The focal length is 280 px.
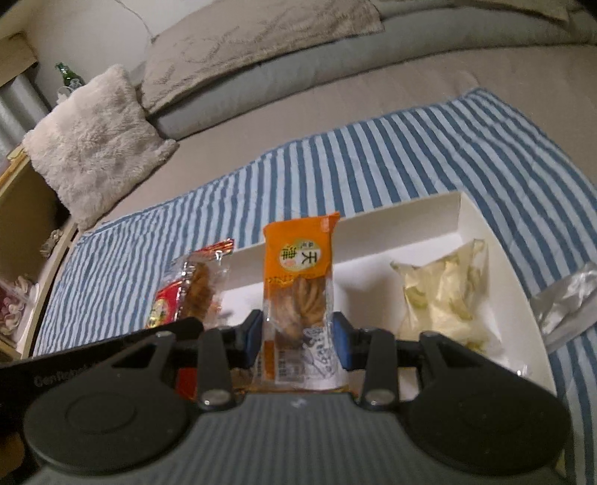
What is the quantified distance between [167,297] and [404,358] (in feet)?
0.509

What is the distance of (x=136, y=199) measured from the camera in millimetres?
609

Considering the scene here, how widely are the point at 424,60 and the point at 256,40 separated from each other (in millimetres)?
452

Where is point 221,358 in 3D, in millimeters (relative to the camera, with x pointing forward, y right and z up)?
(74, -23, -30)

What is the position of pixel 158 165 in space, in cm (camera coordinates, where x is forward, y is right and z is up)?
(68.0, -39.7, 24.9)

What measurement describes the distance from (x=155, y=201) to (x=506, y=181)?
25.18 inches

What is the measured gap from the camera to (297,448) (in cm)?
4.2

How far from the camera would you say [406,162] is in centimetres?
32.0

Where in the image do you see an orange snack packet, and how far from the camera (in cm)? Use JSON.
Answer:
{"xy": [299, 284], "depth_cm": 14.6}

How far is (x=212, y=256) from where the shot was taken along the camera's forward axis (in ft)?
0.646

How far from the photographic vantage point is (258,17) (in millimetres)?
543

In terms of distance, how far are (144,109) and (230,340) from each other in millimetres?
843

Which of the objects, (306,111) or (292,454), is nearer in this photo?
(292,454)

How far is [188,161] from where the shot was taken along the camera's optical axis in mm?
623

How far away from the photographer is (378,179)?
32.1cm

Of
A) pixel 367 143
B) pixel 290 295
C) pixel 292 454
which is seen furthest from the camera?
pixel 367 143

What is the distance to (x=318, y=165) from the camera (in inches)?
15.02

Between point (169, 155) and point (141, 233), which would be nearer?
point (141, 233)
